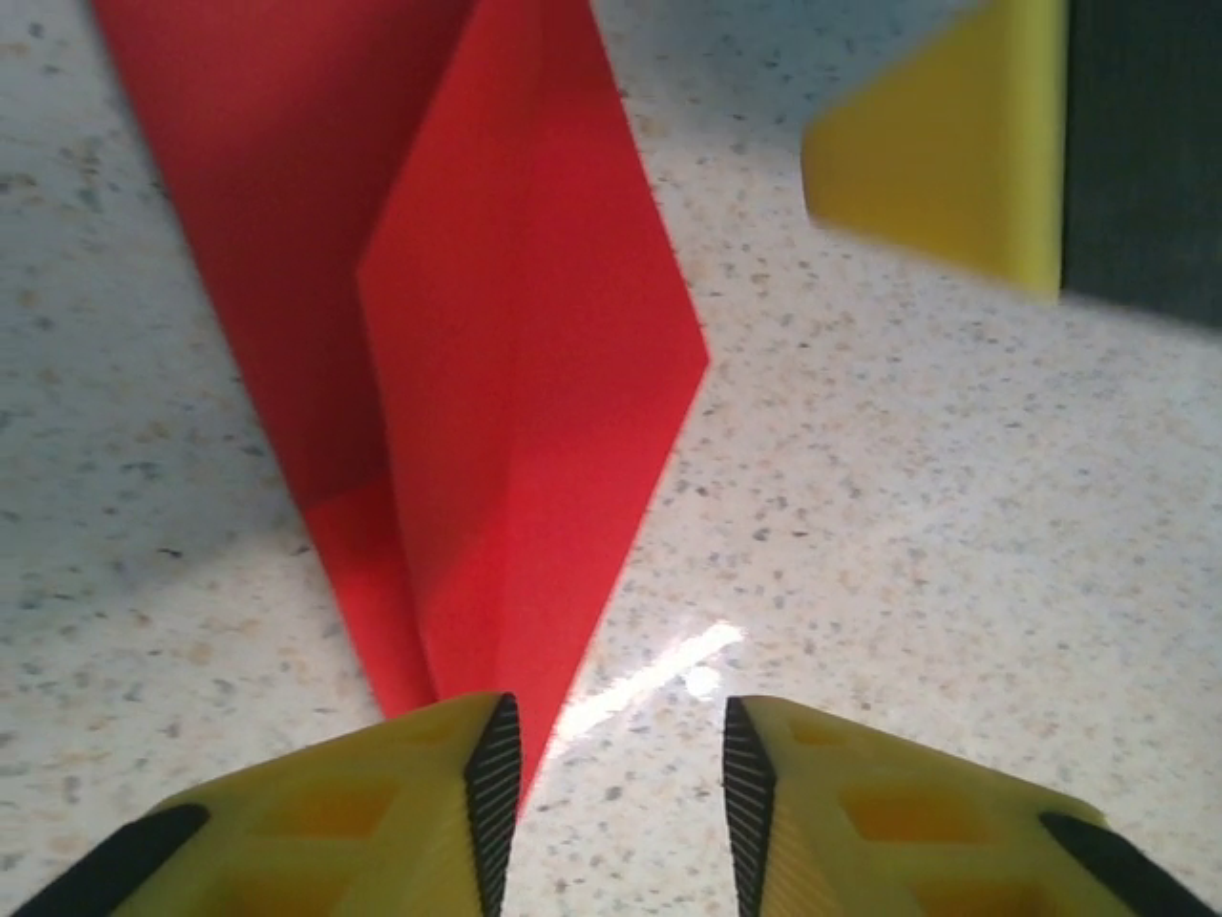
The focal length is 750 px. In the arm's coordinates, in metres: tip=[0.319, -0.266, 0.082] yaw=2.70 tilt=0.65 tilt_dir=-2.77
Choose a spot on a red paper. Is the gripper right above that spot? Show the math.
Red paper: at (472, 411)
Spot straight below the gripper: (471, 618)
Gap right in the image ≈ 0.000 m
Gap up in the image ≈ 0.042 m
Image right, in the arm's axes = (cos(yaw), sin(yaw)) = (cos(2.70), sin(2.70)) = (-0.904, 0.427)
Image up, in the arm's axes = (-sin(yaw), cos(yaw)) = (-0.427, -0.904)
Move = gap right × image right + gap up × image up = 0.000 × (-0.904, 0.427) + 0.042 × (-0.427, -0.904) = (-0.018, -0.038) m
Target = tip + move = (0.319, -0.266) + (-0.018, -0.038) = (0.301, -0.304) m
Distance to move = √((-0.018)² + (-0.038)²) = 0.042 m
Lined up (within 0.02 m)? 0.042 ≥ 0.02, so no
